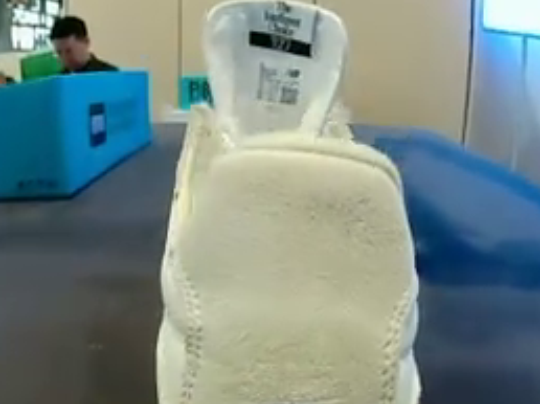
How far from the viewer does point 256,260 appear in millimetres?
82

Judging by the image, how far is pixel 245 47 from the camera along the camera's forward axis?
0.685 ft

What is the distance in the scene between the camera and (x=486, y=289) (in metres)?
0.281

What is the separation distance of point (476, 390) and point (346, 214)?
0.520ft

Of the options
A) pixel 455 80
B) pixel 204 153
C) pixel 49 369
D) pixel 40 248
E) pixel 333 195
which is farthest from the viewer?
pixel 455 80

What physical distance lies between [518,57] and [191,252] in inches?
94.46

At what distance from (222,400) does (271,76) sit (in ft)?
0.534

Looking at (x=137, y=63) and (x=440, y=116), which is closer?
(x=440, y=116)

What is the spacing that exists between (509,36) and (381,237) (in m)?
2.364

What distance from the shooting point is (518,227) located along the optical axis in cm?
41.0

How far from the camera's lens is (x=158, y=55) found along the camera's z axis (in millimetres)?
2476

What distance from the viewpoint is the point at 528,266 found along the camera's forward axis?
31.8cm

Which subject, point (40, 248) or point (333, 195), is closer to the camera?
point (333, 195)

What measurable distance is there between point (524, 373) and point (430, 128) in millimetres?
2128

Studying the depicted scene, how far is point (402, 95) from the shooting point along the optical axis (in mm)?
2138

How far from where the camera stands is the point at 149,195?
476mm

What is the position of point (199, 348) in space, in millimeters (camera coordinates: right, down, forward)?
(-14, 29, 84)

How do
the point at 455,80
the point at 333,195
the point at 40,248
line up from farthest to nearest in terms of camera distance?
the point at 455,80
the point at 40,248
the point at 333,195

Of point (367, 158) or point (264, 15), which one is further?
point (264, 15)

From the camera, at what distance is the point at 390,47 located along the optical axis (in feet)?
6.861

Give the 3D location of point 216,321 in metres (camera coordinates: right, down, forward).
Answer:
(-0.010, 0.023, 0.083)

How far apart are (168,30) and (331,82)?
250.8cm

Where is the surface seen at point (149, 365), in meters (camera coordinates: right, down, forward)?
(-0.060, 0.079, 0.203)
